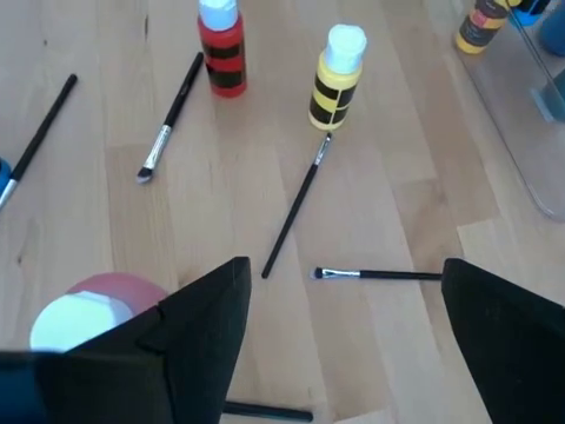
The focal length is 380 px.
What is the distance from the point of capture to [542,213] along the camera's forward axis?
32.9 centimetres

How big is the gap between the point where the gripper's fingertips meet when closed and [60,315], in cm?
10.1

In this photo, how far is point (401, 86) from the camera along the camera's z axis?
36.5 cm

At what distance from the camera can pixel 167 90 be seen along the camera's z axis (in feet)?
1.156

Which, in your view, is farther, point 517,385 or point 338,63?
point 338,63

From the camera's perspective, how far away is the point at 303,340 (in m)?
0.290

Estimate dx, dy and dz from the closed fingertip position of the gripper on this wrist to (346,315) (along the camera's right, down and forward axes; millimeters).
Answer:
(31, 63, 189)

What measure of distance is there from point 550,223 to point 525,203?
2.8 cm

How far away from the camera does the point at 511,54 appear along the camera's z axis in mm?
383

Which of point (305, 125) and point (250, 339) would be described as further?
point (305, 125)

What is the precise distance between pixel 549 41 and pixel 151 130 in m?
0.413

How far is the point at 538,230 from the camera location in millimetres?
325

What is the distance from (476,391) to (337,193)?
0.624 feet

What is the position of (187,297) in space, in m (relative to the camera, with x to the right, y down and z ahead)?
(-0.019, 0.017, 0.080)

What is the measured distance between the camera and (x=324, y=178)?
332mm

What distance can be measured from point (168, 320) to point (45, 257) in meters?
0.283

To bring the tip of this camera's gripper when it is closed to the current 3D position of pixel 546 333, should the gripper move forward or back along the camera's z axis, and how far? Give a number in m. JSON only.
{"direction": "back", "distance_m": 0.046}

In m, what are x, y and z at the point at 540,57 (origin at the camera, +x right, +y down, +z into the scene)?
(0.278, -0.167, 0.385)

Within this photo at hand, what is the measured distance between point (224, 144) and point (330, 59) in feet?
0.393

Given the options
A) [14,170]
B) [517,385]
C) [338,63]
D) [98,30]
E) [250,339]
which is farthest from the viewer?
[98,30]

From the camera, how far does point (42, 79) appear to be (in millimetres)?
350

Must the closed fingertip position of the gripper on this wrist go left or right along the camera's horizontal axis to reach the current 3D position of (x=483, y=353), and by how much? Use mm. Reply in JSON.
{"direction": "right", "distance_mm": 25}

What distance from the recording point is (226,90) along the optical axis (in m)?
0.340

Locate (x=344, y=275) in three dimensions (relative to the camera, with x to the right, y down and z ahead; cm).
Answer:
(5.0, 5.0, 30.3)

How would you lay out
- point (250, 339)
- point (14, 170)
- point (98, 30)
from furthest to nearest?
point (98, 30) > point (14, 170) > point (250, 339)
